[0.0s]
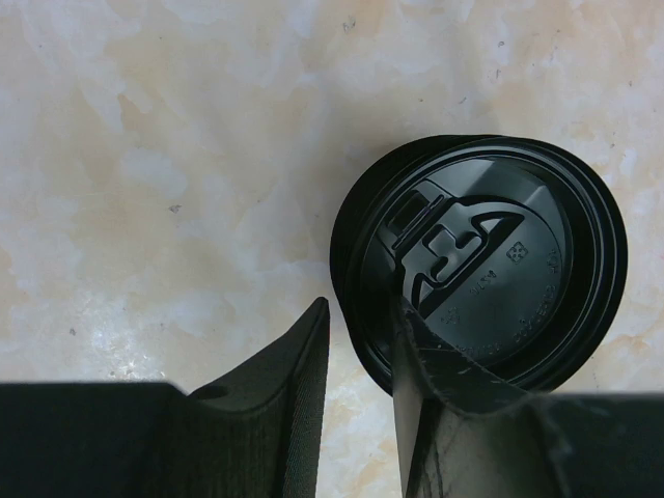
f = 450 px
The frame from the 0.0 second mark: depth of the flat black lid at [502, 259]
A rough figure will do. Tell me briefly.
Close to 0.15 metres.

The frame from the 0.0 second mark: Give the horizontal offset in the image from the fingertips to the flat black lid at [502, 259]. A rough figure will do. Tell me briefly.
0.05 metres to the right, approximately.

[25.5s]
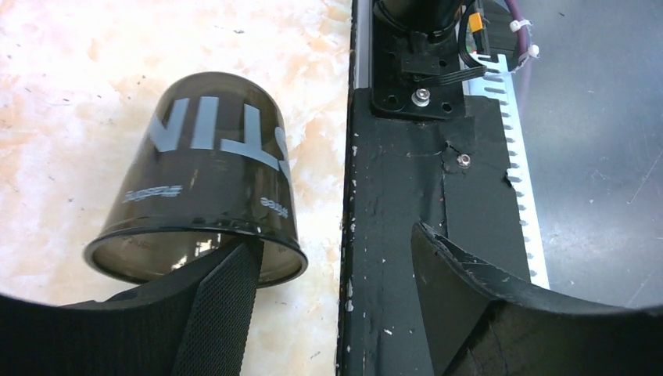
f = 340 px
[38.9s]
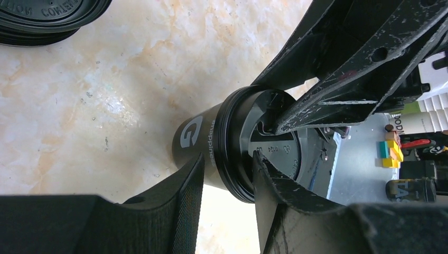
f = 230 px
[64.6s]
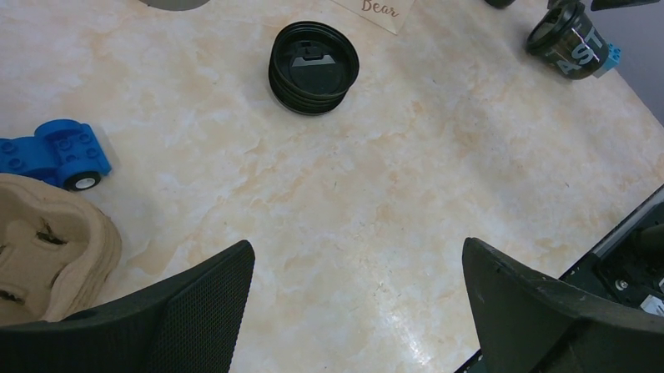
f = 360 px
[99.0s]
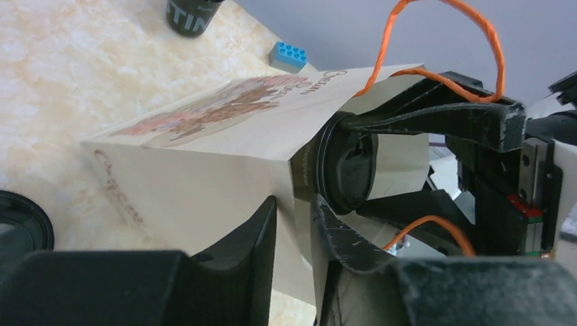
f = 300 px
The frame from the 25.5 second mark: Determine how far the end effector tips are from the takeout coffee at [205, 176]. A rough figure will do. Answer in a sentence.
It's 0.06 metres.

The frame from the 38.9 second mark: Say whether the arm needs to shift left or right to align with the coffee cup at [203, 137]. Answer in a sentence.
Pretty sure it's left.

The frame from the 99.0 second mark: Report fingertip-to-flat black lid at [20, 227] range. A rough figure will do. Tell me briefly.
About 0.27 metres straight-line.

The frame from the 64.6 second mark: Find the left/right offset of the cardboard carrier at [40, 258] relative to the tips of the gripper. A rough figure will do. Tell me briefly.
0.24 metres to the left, more or less.

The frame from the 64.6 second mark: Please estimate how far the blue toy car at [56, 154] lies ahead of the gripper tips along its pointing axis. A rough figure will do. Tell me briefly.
0.15 metres forward.

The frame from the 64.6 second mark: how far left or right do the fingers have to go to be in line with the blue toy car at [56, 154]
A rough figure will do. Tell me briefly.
Best guess: 0.26 metres to the left.

